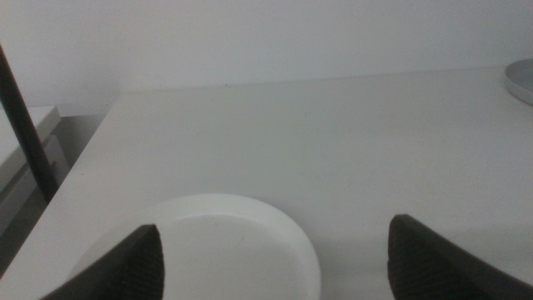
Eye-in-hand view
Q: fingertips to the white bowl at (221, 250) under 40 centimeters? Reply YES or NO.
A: YES
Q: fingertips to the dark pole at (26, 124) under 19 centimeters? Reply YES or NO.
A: NO
